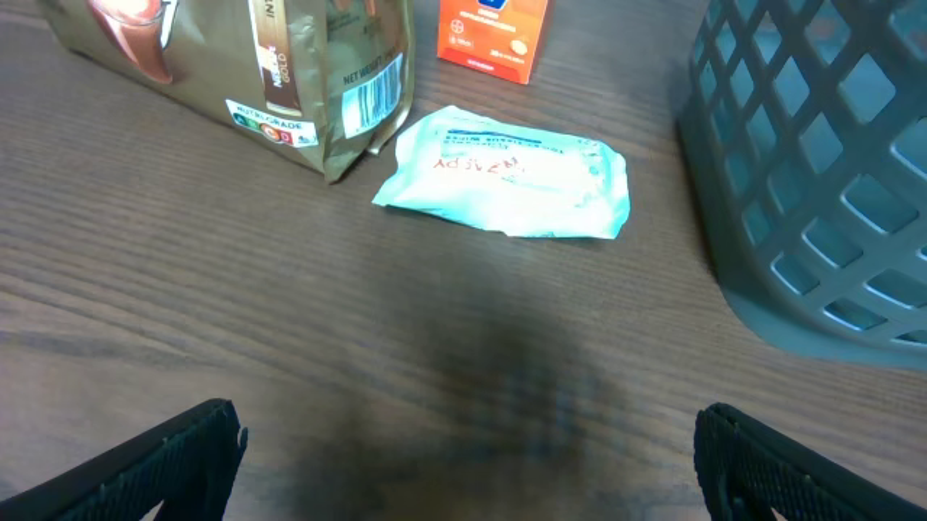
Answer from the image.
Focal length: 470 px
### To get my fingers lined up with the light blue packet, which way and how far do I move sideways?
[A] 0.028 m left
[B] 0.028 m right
B

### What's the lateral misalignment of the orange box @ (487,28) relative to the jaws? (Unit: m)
0.013 m right

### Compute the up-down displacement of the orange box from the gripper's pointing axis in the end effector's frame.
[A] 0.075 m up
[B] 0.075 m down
A

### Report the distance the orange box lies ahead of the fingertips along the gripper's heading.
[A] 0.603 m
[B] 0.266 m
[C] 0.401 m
B

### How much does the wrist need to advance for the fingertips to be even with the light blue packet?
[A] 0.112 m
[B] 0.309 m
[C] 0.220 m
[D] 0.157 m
D

